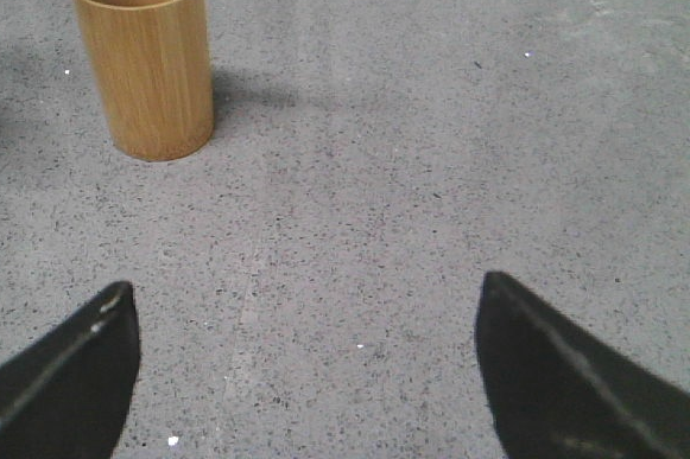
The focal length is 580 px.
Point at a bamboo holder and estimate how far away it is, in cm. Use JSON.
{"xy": [145, 38], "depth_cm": 35.5}
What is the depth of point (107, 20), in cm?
34.5
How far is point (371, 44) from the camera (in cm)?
55.7
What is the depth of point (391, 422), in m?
0.31
